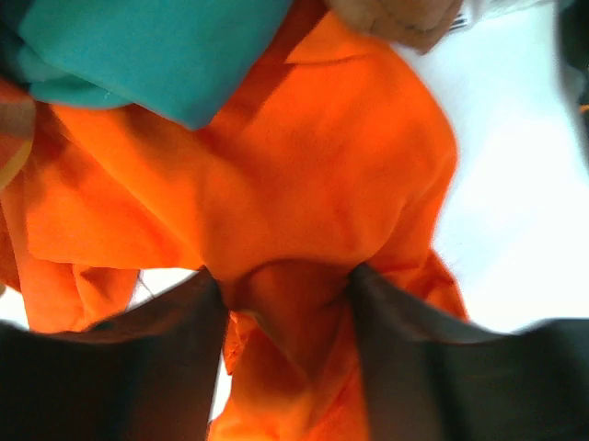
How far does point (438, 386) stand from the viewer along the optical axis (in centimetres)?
5.0

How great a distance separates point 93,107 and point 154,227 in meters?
0.043

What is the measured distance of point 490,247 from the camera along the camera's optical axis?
0.144m

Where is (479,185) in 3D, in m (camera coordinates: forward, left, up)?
(0.143, -0.073, 0.014)

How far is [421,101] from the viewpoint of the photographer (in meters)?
0.118

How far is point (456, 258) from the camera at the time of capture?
14.7 cm

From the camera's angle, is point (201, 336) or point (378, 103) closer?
point (201, 336)

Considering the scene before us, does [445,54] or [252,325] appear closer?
[252,325]

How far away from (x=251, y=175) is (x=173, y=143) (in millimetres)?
26

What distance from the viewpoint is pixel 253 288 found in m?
0.110

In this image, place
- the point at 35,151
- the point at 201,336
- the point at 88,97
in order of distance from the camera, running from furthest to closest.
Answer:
the point at 35,151 > the point at 88,97 > the point at 201,336

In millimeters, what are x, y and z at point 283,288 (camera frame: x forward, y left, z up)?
(110, 4, -21)

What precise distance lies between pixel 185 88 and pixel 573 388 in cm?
9.8

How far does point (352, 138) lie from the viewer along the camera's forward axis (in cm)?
11.5

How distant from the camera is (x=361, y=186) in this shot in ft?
0.375

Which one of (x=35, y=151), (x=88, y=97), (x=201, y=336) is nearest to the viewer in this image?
(x=201, y=336)

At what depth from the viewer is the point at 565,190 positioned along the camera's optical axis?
137 mm

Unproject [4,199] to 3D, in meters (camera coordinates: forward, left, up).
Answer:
(0.138, 0.113, 0.008)

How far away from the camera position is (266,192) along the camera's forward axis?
0.362 ft

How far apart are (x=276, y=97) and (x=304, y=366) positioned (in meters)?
0.084

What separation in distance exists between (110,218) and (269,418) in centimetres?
8.6

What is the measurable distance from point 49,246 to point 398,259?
12.9 cm

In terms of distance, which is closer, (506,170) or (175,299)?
(175,299)
